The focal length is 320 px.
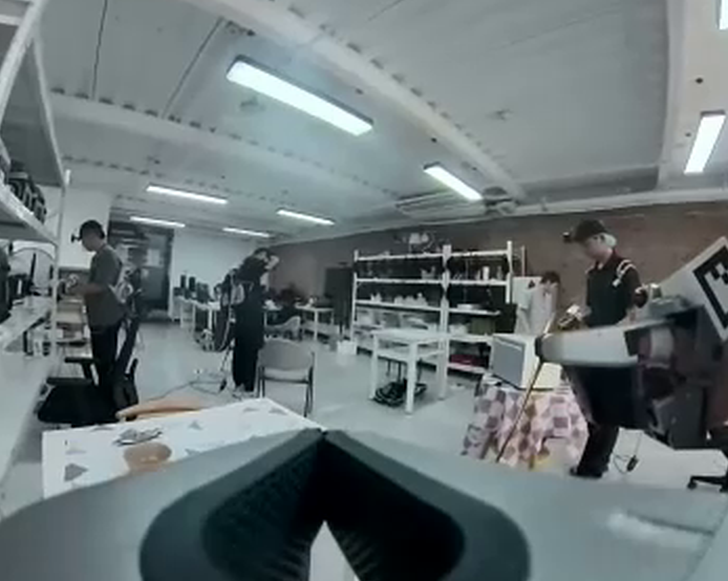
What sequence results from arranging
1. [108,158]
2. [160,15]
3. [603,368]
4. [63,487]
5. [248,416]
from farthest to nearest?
1. [108,158]
2. [160,15]
3. [248,416]
4. [63,487]
5. [603,368]

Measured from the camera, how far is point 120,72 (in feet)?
5.854

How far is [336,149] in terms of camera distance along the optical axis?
353.2 centimetres

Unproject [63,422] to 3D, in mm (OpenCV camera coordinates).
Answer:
(-1524, 726, 1157)

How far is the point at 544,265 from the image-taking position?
165.82 inches

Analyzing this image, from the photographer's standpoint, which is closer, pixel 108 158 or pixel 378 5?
pixel 378 5

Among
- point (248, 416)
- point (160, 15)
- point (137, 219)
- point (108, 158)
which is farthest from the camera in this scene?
point (137, 219)

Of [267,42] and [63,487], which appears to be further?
[267,42]

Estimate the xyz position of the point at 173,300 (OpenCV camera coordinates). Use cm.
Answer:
(-345.2, 22.4, 513.0)

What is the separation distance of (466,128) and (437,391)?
2.930 meters

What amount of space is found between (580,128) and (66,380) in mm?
4437

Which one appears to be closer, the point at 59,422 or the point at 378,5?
the point at 59,422

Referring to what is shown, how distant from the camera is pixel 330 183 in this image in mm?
4305

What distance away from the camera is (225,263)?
18.069 ft

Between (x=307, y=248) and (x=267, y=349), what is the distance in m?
3.496

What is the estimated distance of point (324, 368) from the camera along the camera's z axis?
454.5cm

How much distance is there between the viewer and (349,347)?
551.8 cm

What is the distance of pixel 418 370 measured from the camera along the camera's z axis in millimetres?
4612

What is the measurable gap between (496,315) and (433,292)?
102.8 centimetres

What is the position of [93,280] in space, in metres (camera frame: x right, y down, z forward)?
(-2.199, -0.062, 2.042)

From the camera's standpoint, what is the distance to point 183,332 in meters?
5.293

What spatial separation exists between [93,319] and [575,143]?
492.9cm

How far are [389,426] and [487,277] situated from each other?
8.477ft
